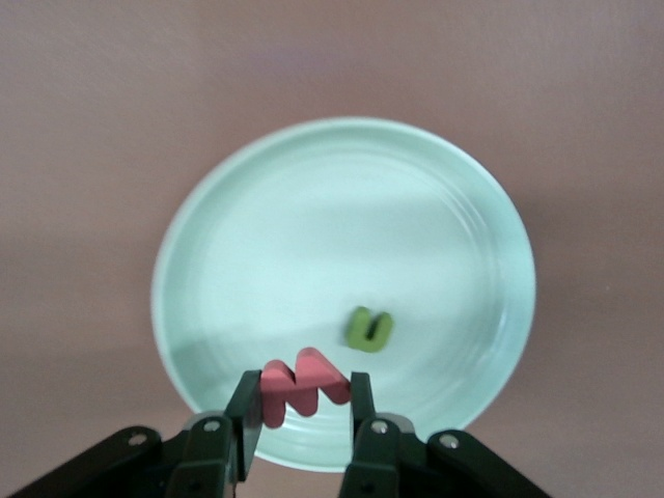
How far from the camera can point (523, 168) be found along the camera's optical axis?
22.1 centimetres

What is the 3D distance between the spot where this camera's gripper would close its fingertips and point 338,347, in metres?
0.072

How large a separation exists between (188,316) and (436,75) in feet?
0.592

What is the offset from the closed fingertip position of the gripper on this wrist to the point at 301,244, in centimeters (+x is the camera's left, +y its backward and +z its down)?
(0.7, -5.3, -6.3)

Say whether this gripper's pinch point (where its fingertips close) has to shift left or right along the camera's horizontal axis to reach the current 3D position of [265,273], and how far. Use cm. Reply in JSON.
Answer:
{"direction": "left", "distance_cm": 2.7}

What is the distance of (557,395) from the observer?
264 millimetres

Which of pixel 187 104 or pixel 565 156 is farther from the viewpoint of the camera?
pixel 565 156

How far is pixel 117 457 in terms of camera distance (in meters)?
0.102

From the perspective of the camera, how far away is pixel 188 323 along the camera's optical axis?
0.213m

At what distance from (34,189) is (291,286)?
140 mm

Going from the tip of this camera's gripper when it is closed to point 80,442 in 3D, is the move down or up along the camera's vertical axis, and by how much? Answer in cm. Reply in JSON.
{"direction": "down", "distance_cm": 5.8}

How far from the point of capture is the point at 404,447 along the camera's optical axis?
0.376 ft

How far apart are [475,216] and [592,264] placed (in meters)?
0.090

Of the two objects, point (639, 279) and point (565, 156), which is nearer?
point (565, 156)

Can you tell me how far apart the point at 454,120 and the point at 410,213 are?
54 mm

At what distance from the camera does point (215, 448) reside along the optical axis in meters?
0.108

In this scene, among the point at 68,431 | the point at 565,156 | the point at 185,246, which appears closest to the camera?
the point at 185,246

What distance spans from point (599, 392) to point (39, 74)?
0.373 meters

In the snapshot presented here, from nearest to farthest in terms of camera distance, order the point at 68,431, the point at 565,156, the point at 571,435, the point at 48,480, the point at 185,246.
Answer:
1. the point at 48,480
2. the point at 185,246
3. the point at 565,156
4. the point at 68,431
5. the point at 571,435

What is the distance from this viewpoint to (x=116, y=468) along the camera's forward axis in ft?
0.324

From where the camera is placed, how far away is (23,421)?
0.237 metres

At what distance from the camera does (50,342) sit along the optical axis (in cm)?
22.6

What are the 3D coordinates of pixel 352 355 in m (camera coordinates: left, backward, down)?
(-0.010, -0.237, 0.062)

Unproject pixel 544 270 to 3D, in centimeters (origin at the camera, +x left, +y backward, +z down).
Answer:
(-12.5, -23.9, 1.2)

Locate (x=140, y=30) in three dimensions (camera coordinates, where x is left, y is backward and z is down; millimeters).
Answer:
(92, -188, -104)

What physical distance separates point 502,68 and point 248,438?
0.208m

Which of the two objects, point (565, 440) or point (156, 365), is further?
point (565, 440)
